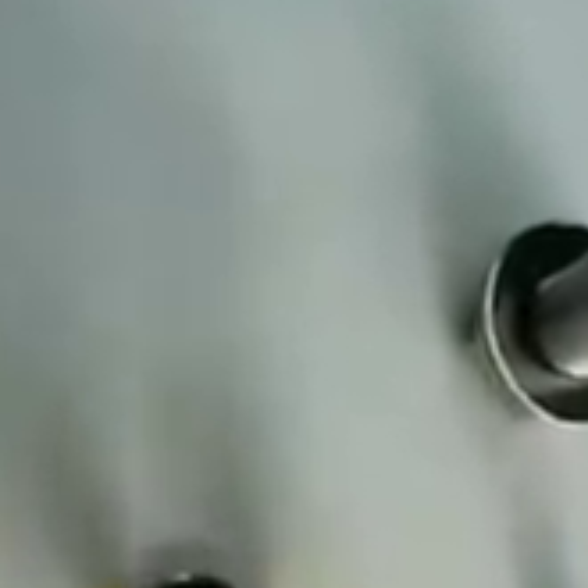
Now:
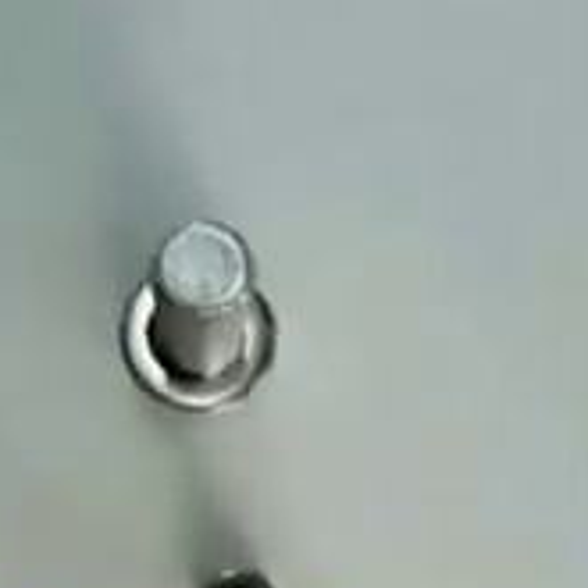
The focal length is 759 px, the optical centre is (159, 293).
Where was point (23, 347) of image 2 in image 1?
[292, 295]
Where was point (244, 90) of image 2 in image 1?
[549, 1]
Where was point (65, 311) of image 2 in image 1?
[352, 250]
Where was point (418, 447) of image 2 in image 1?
out of view
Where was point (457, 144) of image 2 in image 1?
out of view
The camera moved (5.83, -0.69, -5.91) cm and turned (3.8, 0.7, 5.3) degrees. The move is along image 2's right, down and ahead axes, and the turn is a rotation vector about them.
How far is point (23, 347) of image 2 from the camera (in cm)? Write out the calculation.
Match in image 1: (292, 295)
Lens distortion: small
With the camera's turn undone = (292, 295) rotated by (-3.8, -0.7, -5.3) degrees = (285, 333)
Shift in x = 285 − 23 = 262 px
Pixels from centre = 285 − 159 = 126 px
Depth = (focal length × move right − pixels from centre × move ahead) ÷ shift = (759 × 5.83 − 126 × (-5.91)) ÷ 262 = (4424.97 − (-744.66)) ÷ 262 = 5169.63 ÷ 262 = 19.7 cm
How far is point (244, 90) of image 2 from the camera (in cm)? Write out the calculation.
Match in image 1: (549, 1)
Lens distortion: too large to triangulate
Estimated depth ≈ 21.6 cm
